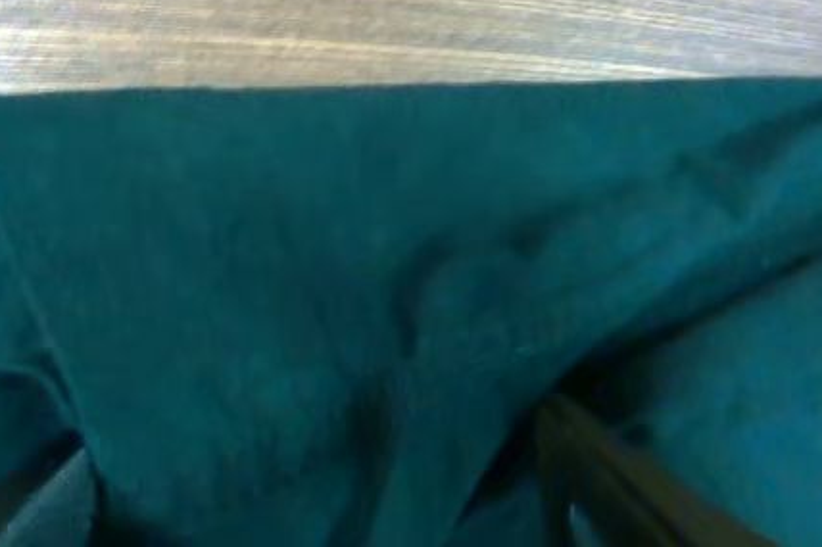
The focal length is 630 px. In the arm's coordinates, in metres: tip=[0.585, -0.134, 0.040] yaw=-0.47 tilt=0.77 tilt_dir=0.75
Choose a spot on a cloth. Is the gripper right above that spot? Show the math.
Cloth: pixel (271, 288)
Going straight down, the gripper lands at: (291, 409)
Offset right in the image ≈ -0.003 m
Offset up in the image ≈ 0.024 m
Image right, in the arm's axes = (cos(yaw), sin(yaw)) = (cos(-0.47), sin(-0.47)) = (0.892, -0.453)
Image up, in the arm's axes = (-sin(yaw), cos(yaw)) = (0.453, 0.892)
Move = offset right · image right + offset up · image up = -0.003 · (0.892, -0.453) + 0.024 · (0.453, 0.892) = (0.008, 0.023) m
Target = tip + move = (0.585, -0.134) + (0.008, 0.023) = (0.593, -0.111) m
Distance to move = √(0.008² + 0.023²) = 0.024 m
Lined up (within 0.02 m)? 0.024 ≥ 0.02, so no
